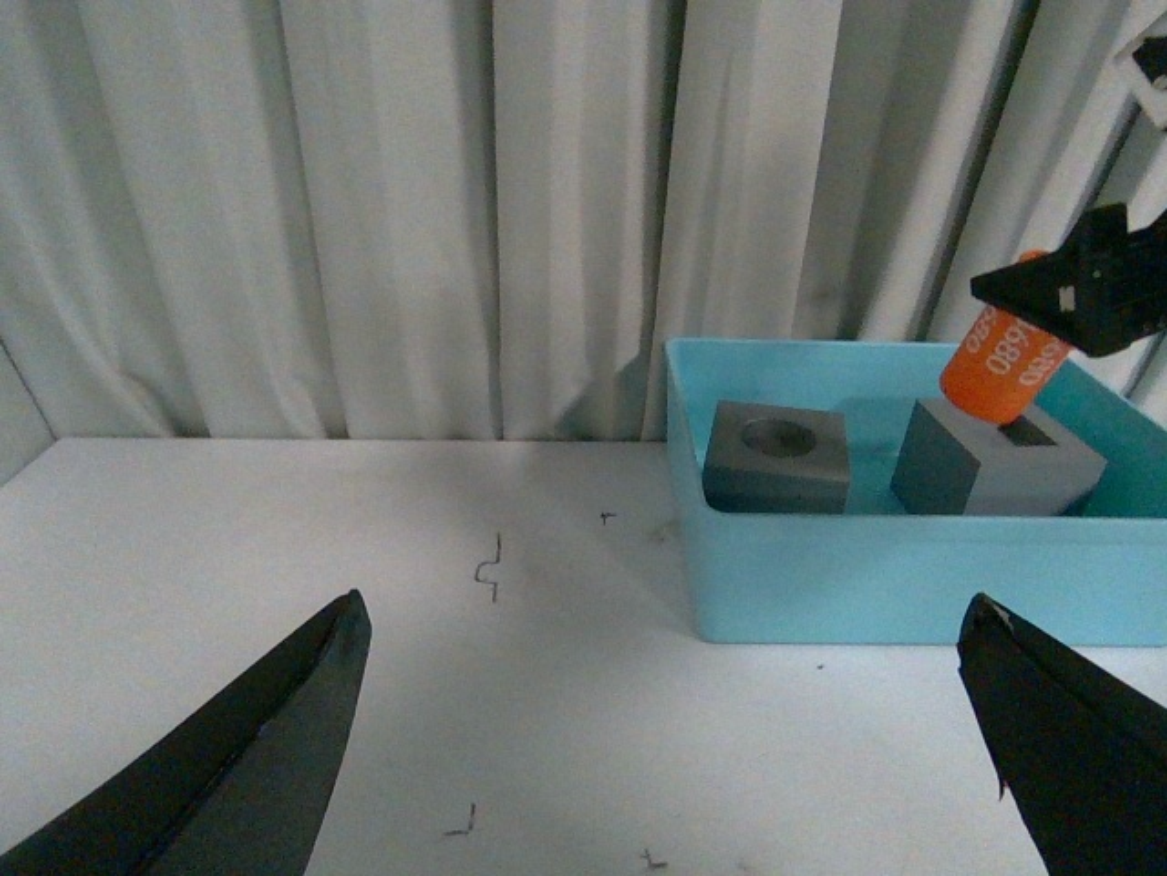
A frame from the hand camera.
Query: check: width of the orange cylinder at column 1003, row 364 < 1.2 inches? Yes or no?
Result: No.
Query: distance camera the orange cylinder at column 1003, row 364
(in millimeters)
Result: Depth: 339 millimeters.
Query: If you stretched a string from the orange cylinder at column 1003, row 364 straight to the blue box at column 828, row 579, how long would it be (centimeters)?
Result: The distance is about 14.5 centimeters.
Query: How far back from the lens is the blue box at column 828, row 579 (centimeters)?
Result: That's 40.7 centimeters.
